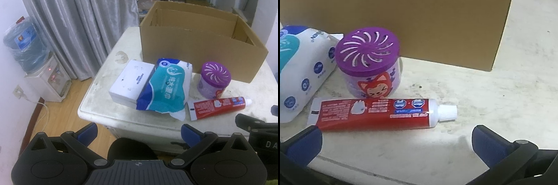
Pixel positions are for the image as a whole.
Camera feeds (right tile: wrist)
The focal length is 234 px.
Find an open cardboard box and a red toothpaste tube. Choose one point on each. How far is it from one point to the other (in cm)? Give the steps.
Open cardboard box: at (393, 14), depth ~ 25.0 cm
Red toothpaste tube: at (374, 112), depth ~ 21.8 cm
Offset in the image plane ~ 10.2 cm
Depth offset = 25.0 - 21.8 = 3.2 cm
Distance = sqrt(offset in the image plane**2 + depth offset**2) = sqrt(10.2**2 + 3.2**2) = 10.7 cm
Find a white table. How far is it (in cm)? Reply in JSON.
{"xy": [525, 96], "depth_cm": 24.2}
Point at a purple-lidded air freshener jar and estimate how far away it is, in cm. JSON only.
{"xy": [370, 61], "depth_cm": 21.2}
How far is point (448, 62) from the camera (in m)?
0.281
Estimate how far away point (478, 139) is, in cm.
11.7
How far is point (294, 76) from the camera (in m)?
0.224
